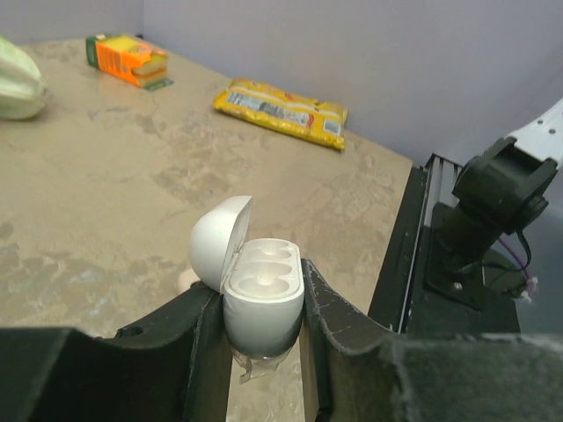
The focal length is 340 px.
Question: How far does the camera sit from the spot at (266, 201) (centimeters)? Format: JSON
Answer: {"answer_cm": 44}

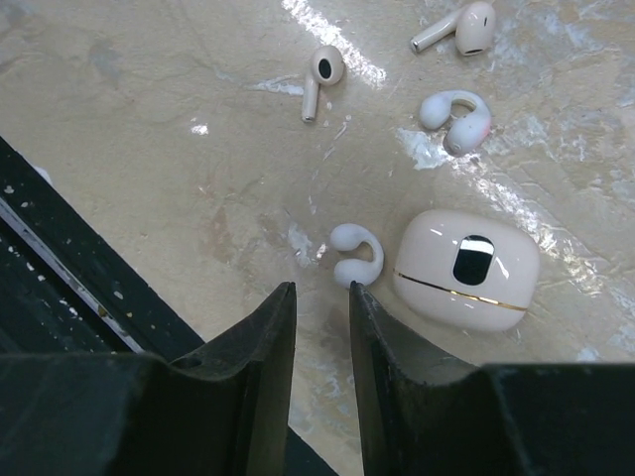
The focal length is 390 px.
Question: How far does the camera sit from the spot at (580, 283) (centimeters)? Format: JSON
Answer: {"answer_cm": 16}

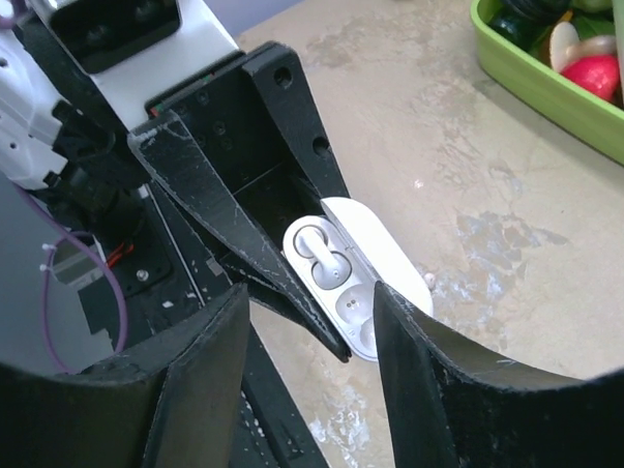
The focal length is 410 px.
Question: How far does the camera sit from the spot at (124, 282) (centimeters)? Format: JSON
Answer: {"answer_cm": 49}

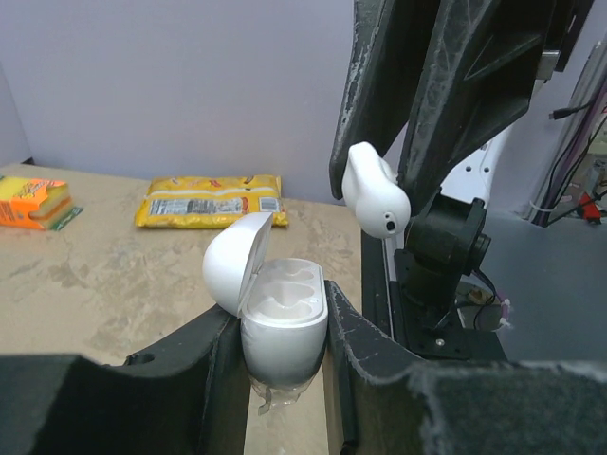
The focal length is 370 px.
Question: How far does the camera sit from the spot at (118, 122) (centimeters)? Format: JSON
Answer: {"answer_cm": 72}

